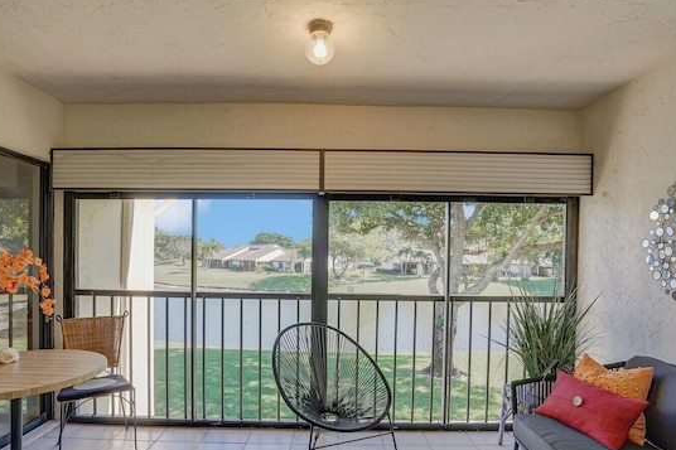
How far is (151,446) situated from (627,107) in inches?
148

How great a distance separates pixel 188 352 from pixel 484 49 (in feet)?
9.34

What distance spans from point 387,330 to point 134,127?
2.43 meters

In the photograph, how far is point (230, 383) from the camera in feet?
9.93

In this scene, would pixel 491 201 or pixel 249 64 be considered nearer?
pixel 249 64

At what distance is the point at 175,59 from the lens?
7.24ft

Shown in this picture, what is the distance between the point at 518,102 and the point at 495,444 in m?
2.40

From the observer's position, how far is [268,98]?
2768mm

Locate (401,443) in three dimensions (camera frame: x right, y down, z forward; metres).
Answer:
(0.44, 1.51, 2.74)

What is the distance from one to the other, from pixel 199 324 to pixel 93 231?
1085mm

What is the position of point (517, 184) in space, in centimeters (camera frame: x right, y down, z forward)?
(127, -28, 282)

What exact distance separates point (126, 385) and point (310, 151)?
1946mm

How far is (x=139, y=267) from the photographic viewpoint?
9.65 feet

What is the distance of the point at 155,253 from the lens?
2.94m

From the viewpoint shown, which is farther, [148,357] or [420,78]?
[148,357]

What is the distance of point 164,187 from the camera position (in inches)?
108

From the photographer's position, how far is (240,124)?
9.30ft

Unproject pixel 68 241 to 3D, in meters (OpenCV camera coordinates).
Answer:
(-2.01, 0.12, 2.87)

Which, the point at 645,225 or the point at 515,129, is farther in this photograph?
the point at 515,129

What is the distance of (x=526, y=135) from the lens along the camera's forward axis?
2935 mm

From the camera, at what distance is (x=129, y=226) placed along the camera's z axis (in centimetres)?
295
